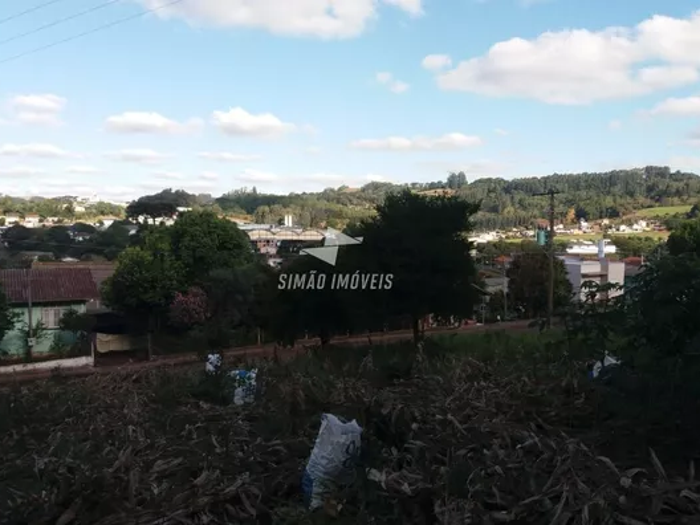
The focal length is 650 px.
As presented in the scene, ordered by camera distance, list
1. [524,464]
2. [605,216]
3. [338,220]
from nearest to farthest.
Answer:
[524,464], [338,220], [605,216]

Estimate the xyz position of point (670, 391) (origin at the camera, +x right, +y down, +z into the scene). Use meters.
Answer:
(1.48, 0.60, 3.03)

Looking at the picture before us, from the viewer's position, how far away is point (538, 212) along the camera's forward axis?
221 ft

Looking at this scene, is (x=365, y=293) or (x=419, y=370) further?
(x=365, y=293)

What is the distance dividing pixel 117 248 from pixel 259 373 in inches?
1587

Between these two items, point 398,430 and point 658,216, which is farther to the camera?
point 658,216

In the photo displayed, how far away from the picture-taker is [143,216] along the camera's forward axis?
5471 centimetres

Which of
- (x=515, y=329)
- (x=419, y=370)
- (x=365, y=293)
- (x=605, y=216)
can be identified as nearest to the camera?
(x=419, y=370)

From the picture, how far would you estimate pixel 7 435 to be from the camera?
476cm

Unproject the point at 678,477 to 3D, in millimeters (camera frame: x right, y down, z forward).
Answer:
(1378, 905, 2758)

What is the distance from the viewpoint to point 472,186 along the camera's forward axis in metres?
79.3

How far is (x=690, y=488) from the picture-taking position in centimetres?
259

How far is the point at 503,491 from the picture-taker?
2.71m

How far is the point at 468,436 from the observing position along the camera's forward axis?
3.34 meters

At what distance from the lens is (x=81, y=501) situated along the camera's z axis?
10.2 feet

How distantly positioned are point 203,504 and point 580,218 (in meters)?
65.4

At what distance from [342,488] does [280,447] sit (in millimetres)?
828

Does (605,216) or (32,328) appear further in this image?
(605,216)

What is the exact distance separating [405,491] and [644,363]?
55.7 inches

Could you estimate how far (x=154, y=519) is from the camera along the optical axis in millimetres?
3033

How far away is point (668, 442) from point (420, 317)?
49.5 feet

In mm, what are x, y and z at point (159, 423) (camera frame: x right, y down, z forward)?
(-1437, 1217, 4871)

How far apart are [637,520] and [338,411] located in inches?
80.3
